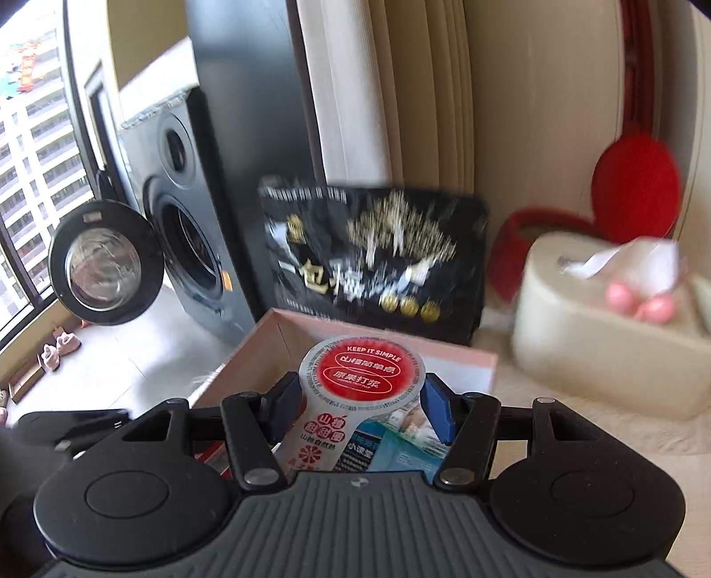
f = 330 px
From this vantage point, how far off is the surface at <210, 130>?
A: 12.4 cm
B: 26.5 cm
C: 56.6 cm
C

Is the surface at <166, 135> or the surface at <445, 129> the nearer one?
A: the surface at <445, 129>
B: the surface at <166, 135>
A

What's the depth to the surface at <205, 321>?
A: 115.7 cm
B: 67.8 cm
A

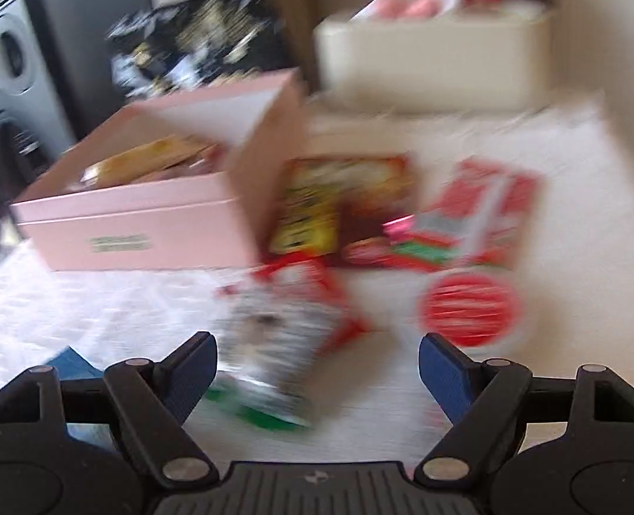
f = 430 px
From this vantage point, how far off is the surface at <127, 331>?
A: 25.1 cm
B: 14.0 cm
A

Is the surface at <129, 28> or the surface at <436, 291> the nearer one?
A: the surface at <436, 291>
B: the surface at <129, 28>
A

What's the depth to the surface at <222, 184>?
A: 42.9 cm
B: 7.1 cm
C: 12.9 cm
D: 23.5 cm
D

